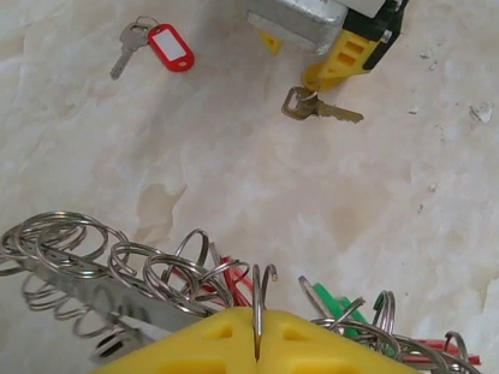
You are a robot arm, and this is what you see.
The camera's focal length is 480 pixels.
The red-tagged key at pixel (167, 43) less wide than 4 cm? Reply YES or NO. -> YES.
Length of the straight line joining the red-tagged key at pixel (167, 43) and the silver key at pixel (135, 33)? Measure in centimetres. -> 3.3 cm.
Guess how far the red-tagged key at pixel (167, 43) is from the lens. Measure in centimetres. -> 35.1 cm.
